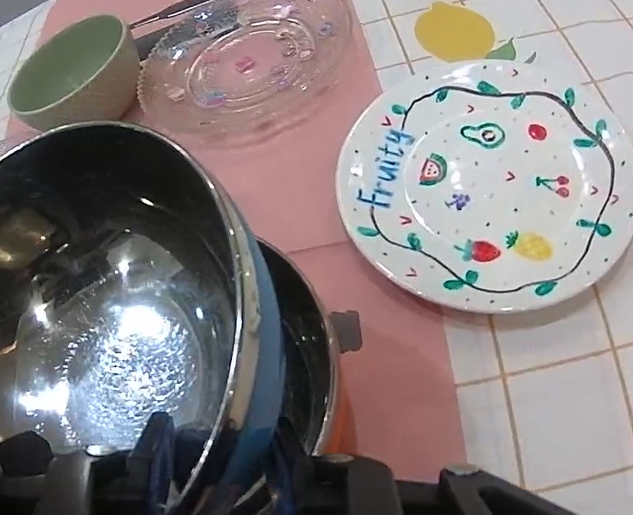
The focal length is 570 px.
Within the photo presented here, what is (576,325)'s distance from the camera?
0.714ft

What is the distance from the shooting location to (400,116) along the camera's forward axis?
0.945 feet

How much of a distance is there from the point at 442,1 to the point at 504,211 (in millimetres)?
171

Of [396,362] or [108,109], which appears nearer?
[396,362]

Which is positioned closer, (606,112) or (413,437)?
(413,437)

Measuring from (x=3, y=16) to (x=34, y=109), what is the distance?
1.439 metres

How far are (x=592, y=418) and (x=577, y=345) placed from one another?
3.1cm

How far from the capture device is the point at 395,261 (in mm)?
246

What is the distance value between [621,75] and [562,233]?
0.118m

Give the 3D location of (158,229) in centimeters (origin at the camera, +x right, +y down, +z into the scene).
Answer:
(-4.5, -0.8, 15.8)

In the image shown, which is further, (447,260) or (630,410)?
(447,260)

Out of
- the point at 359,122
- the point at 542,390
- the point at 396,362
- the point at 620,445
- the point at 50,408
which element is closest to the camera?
the point at 50,408

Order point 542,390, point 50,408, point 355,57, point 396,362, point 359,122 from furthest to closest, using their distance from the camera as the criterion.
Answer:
point 355,57
point 359,122
point 396,362
point 542,390
point 50,408

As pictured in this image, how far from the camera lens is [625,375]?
20.1 centimetres

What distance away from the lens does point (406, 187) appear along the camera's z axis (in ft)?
0.882

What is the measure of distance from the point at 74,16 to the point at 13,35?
0.093m

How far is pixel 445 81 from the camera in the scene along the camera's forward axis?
291 mm

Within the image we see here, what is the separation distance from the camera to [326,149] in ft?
0.990

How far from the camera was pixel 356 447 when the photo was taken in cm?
21.6

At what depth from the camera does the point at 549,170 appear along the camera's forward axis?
252 mm

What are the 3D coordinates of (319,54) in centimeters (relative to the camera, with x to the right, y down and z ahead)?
(0.5, -12.4, 33.8)

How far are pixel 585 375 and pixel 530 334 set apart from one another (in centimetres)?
2.9

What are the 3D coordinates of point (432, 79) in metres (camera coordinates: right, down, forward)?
(0.064, -0.094, 0.293)
